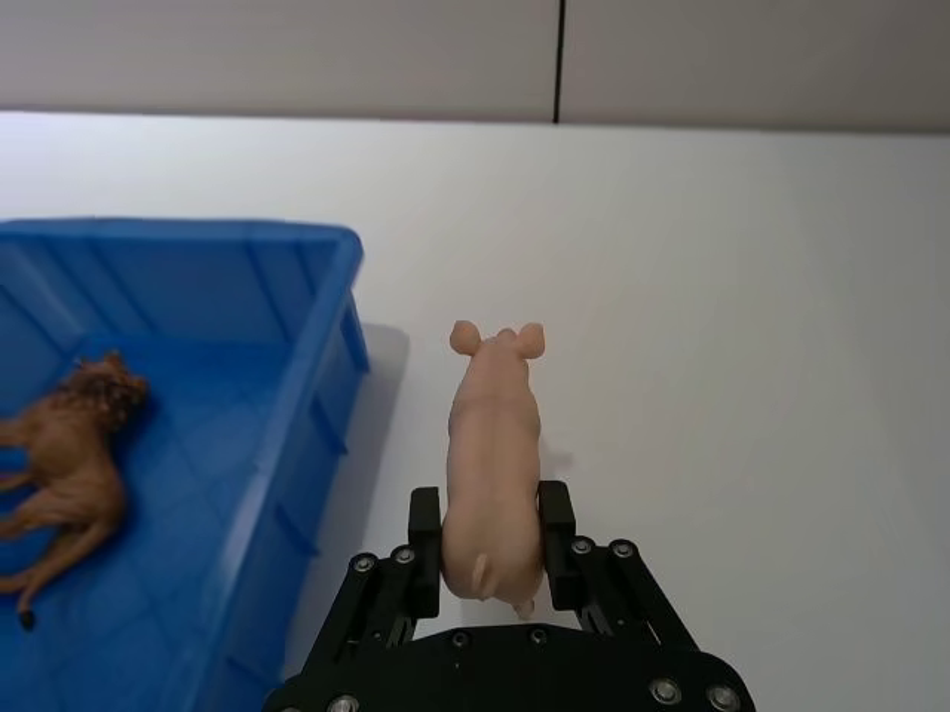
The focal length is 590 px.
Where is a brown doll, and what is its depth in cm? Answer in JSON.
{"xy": [67, 467], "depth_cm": 23.4}
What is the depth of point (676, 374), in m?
0.289
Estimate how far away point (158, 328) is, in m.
0.304
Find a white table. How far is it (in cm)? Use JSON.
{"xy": [742, 297], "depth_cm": 32.1}
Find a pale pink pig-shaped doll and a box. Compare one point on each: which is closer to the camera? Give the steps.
Pale pink pig-shaped doll: pixel (495, 445), depth ~ 16.7 cm
Box: pixel (319, 341), depth ~ 21.7 cm
Compare the depths: 16.7 < 21.7
Closer: pale pink pig-shaped doll
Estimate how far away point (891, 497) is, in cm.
24.3
